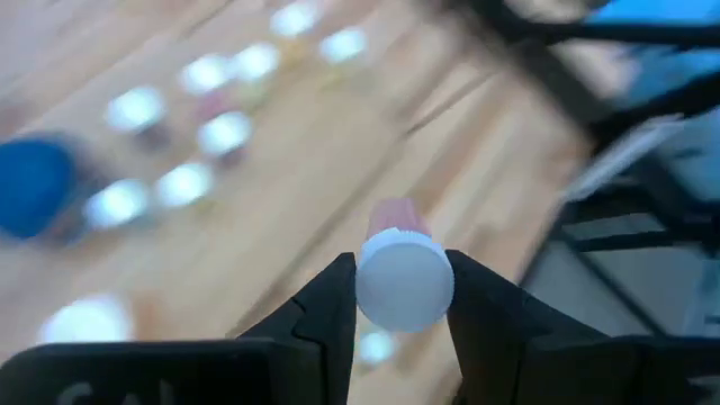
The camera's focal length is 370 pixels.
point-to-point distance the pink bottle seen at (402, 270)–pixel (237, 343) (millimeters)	62
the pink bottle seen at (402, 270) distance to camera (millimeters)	94
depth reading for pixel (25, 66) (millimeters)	332
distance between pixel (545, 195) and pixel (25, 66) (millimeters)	608
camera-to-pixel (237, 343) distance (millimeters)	36
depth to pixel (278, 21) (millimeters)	428
